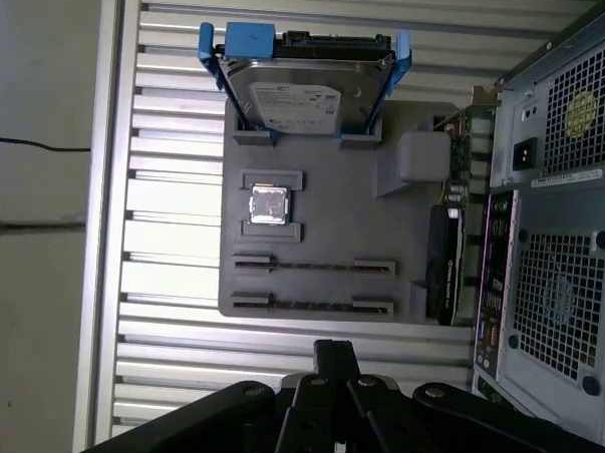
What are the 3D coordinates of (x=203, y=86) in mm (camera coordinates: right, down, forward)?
(-94, -133, 377)

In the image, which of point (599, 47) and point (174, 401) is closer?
point (599, 47)

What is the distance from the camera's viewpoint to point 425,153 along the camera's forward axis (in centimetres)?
23.0

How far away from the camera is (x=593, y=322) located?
0.221m

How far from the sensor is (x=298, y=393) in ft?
0.343

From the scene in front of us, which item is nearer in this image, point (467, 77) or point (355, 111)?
point (355, 111)

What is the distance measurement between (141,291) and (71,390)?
1088mm

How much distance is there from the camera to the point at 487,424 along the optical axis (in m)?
0.092

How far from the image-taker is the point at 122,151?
37.7 centimetres

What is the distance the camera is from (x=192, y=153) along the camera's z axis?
0.376 m

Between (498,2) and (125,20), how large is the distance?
354 millimetres

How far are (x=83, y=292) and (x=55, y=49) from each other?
1185 millimetres

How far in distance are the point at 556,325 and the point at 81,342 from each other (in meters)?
0.399

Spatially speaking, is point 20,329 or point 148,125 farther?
point 20,329

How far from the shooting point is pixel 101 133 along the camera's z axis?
376mm

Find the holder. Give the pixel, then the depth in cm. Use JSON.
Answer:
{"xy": [405, 237], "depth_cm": 36.6}

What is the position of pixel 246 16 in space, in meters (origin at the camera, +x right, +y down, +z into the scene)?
(-0.053, -0.200, 0.377)

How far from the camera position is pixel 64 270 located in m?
1.204
